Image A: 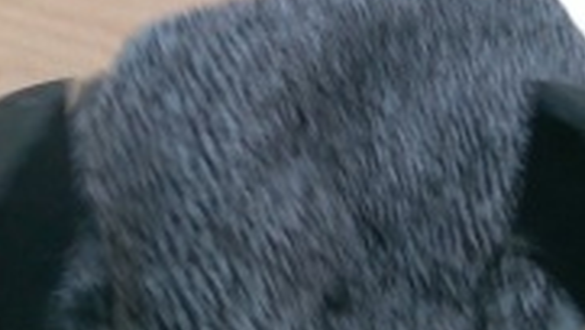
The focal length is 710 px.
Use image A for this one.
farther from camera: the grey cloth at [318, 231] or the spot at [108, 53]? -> spot at [108, 53]
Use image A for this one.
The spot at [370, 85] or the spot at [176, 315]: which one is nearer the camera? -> spot at [176, 315]
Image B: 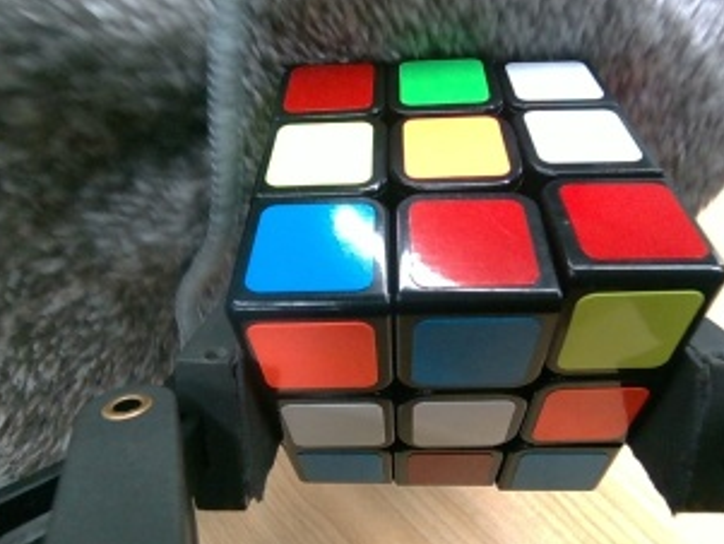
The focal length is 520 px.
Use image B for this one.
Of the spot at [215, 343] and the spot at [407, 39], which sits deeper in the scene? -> spot at [407, 39]
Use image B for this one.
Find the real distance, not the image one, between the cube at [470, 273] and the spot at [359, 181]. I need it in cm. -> 2.2
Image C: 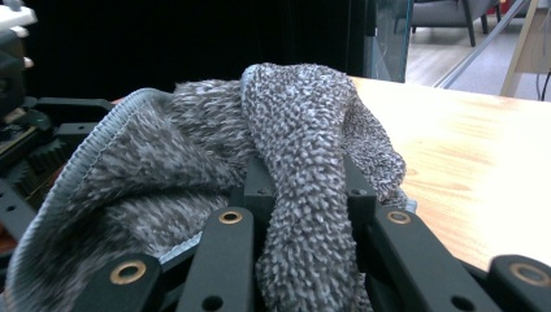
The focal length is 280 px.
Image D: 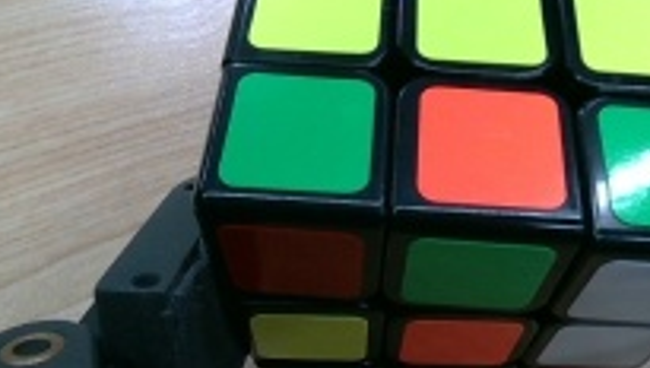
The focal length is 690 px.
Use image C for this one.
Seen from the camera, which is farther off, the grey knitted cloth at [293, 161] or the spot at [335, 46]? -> spot at [335, 46]
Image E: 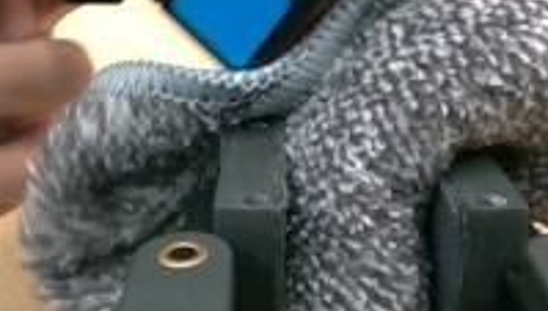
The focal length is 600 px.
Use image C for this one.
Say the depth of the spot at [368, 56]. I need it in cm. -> 145.4
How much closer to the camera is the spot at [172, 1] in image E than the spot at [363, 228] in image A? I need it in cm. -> 3.5
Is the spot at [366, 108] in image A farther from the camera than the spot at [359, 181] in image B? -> yes
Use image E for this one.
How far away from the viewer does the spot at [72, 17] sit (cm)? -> 41.0
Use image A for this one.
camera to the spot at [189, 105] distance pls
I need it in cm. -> 14.3
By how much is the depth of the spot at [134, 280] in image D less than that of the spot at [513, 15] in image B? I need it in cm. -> 2.4
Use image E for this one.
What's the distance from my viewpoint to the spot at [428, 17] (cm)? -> 9.8
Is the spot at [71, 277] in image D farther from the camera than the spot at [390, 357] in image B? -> yes
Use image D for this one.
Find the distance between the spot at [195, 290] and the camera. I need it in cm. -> 7.3
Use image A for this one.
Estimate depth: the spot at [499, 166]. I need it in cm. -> 14.5
